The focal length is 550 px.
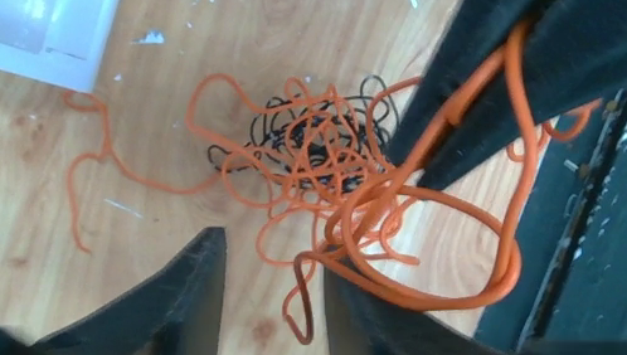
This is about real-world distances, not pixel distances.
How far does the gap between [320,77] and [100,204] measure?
14.0cm

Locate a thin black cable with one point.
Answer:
(300,131)

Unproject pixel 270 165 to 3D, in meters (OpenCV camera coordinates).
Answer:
(-0.024, -0.006, 0.298)

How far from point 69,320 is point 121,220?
2.53 inches

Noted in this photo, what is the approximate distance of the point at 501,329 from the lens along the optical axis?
1.078 ft

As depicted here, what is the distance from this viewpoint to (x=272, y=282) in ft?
1.00

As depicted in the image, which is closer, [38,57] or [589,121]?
[38,57]

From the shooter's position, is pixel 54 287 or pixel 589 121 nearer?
pixel 54 287

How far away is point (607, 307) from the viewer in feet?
1.07

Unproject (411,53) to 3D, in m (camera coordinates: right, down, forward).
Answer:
(0.053, -0.068, 0.302)

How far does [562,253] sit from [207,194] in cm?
20.9

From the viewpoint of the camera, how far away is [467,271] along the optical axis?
316 mm

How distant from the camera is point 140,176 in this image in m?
0.29

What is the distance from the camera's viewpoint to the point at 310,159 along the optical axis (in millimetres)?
292

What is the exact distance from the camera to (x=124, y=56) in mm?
287

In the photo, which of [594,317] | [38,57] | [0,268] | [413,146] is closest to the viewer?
[413,146]

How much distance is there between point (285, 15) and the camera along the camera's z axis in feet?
0.96
